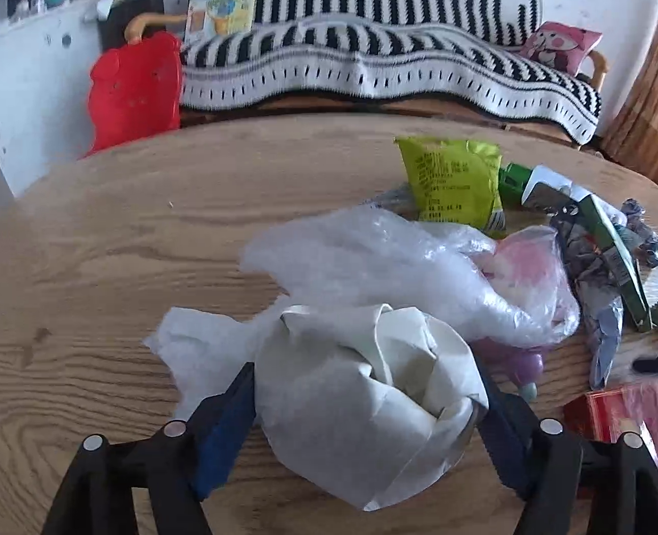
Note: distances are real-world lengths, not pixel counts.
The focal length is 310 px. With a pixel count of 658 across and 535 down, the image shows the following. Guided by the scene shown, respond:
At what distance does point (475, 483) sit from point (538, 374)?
6.0 cm

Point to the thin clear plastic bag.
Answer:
[384, 259]

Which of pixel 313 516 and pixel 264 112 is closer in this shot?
pixel 313 516

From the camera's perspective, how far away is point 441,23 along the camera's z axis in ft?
3.174

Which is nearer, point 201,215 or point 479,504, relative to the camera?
point 479,504

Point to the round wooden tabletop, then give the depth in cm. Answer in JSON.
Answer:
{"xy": [104, 269], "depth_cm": 19.6}

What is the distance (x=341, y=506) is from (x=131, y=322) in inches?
6.23

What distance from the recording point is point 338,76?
29.54 inches

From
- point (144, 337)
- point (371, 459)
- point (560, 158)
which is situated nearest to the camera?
point (371, 459)

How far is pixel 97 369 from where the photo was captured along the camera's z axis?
0.145 meters

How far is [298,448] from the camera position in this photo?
0.291 ft

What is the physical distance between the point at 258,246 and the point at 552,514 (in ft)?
0.477

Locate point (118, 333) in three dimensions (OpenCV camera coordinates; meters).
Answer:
(-0.133, 0.039, 0.161)

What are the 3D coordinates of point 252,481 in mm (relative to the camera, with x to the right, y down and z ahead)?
(-37, 94, 113)

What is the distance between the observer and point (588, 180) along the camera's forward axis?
0.291m

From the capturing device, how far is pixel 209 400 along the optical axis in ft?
0.281

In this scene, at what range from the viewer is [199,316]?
150 mm

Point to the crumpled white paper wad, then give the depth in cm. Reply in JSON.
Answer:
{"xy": [369, 402], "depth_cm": 7.8}

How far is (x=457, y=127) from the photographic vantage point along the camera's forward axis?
340 mm

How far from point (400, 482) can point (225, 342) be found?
0.309 ft

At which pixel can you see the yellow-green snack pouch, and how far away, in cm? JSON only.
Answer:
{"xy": [450, 183], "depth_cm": 17.3}
